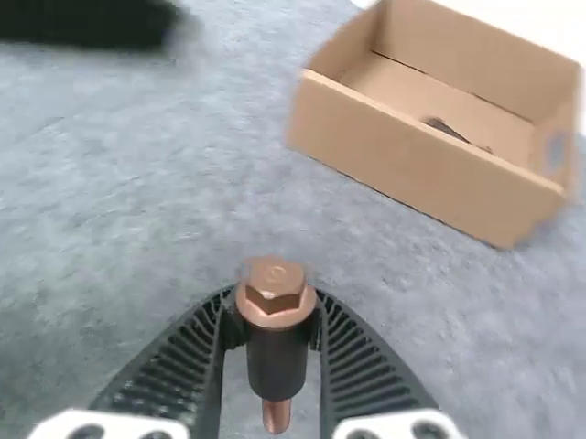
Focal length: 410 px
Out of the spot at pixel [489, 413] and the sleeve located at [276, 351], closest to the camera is the sleeve located at [276, 351].
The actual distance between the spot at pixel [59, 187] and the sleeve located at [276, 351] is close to 21.8 cm.
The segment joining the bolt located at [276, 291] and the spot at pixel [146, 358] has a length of 3.6 cm.
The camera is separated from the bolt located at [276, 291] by 11.1 cm.
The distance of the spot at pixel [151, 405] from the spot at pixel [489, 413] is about 21.6 cm.
